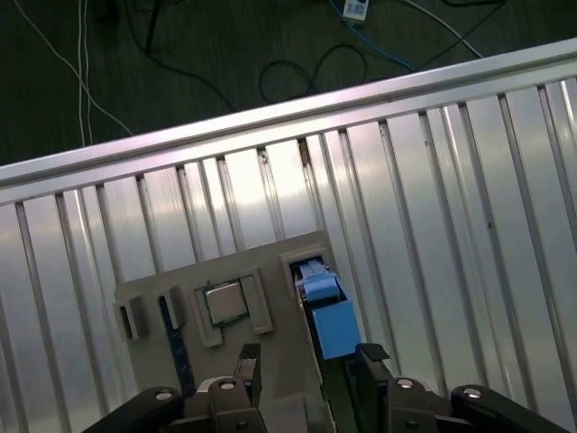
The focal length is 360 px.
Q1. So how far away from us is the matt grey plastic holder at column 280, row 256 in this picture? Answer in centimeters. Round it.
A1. 33 centimeters

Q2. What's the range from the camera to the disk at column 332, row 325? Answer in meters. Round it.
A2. 0.18 meters

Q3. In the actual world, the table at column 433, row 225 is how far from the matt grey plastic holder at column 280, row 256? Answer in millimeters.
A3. 150 millimeters

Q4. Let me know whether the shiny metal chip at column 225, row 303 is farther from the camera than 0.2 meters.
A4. Yes

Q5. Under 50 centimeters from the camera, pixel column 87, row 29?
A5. No

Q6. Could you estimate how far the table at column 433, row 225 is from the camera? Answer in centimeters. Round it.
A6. 34 centimeters

